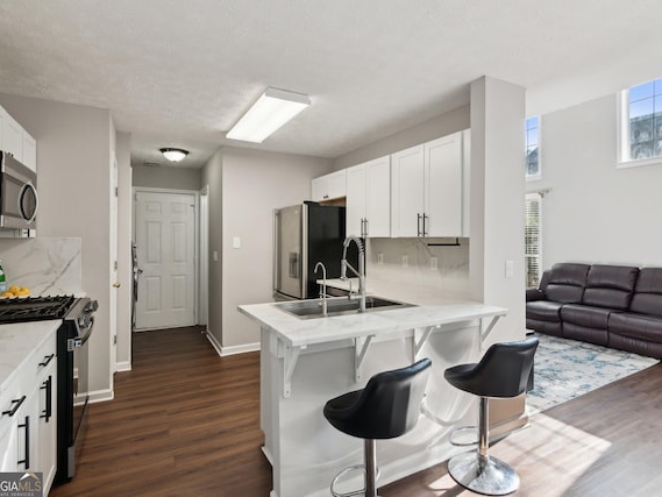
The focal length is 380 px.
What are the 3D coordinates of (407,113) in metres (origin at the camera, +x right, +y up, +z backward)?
(0.67, 1.17, -3.31)

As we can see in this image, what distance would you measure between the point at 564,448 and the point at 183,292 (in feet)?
17.1

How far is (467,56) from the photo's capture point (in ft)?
7.47

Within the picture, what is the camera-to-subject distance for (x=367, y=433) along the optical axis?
1587 mm

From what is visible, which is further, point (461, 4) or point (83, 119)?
point (83, 119)

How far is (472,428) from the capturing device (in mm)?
2410

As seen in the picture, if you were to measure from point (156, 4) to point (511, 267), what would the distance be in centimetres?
256

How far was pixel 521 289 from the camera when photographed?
8.84 ft

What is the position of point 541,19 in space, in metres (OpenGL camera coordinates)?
(1.05, 1.14, -1.88)

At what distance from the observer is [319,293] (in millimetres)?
4130

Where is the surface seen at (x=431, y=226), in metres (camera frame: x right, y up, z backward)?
(0.79, 0.17, -3.00)

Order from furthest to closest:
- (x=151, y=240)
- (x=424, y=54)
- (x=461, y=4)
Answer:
1. (x=151, y=240)
2. (x=424, y=54)
3. (x=461, y=4)

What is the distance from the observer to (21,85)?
2738mm

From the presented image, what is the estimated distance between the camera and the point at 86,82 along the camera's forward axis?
2679mm

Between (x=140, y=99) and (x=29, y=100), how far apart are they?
81cm

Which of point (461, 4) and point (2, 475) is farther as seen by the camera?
point (461, 4)

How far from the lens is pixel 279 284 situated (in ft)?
15.1

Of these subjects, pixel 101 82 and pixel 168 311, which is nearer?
pixel 101 82

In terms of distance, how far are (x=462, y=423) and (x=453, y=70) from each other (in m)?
2.27

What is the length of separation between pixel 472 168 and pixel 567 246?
4.12 meters

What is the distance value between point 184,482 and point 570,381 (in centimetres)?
333

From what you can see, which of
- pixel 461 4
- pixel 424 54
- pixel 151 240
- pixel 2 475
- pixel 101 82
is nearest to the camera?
pixel 2 475

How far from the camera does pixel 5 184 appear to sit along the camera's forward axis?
212 centimetres
